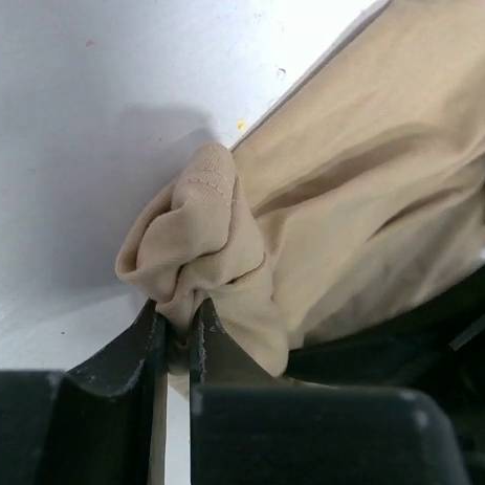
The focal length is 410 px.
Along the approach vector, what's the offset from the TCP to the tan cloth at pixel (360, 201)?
That'd be 4.8 centimeters.
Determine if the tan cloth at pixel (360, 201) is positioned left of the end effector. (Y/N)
N
